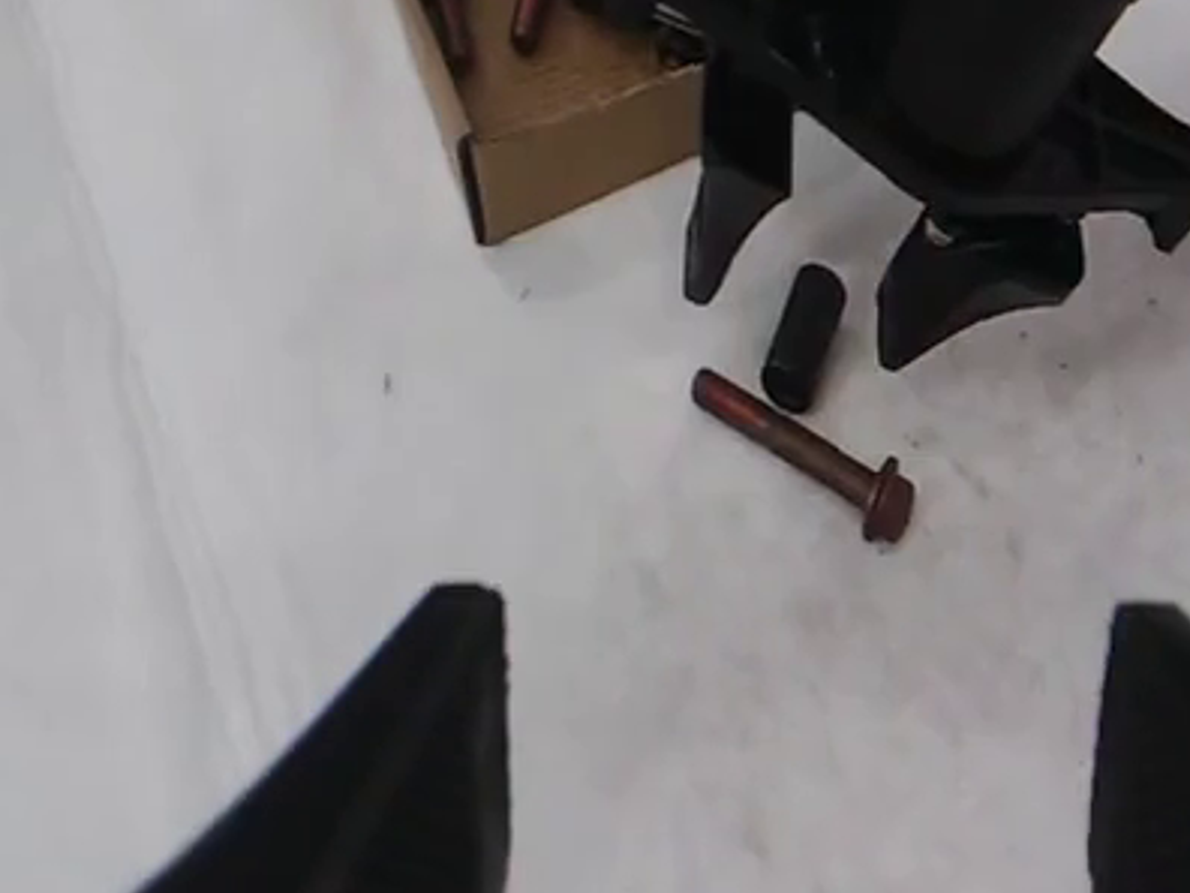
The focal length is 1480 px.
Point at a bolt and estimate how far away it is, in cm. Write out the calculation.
Pixel: (881, 494)
Opposite edges: (728, 379), (910, 522)
Apparent span = sqrt((910 - 728)^2 + (522 - 379)^2) = 231 px
Actual span ≈ 6.2 cm
Distance = focal length * actual span / apparent span = 1480 * 6.2 / 231 = 39.7 cm
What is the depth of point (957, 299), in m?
0.33
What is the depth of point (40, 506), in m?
0.38
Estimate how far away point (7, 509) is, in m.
0.38
